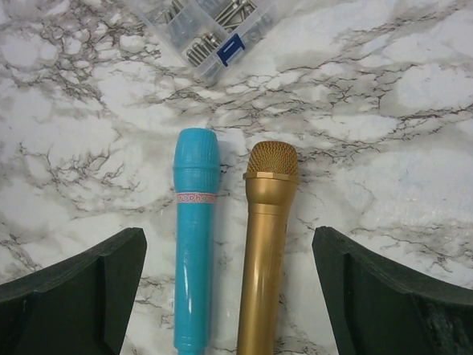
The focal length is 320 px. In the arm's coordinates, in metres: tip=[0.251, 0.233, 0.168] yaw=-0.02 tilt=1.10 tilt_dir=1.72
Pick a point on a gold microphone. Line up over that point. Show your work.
Gold microphone: at (270, 176)
Where the gripper would land: (279, 246)
Gap right in the image ≈ -0.002 m
Gap up in the image ≈ 0.056 m
Image right, in the arm's axes = (cos(yaw), sin(yaw)) = (cos(-0.02), sin(-0.02)) = (1.000, -0.020)
Image up, in the arm's axes = (-sin(yaw), cos(yaw)) = (0.020, 1.000)
Move = gap right × image right + gap up × image up = -0.002 × (1.000, -0.020) + 0.056 × (0.020, 1.000) = (-0.001, 0.056) m
Goal = tip + move = (0.251, 0.233) + (-0.001, 0.056) = (0.250, 0.289) m
Length of the move = √((-0.001)² + 0.056²) = 0.056 m
Lined up before the move (within 0.02 m)? 0.056 ≥ 0.02, so no
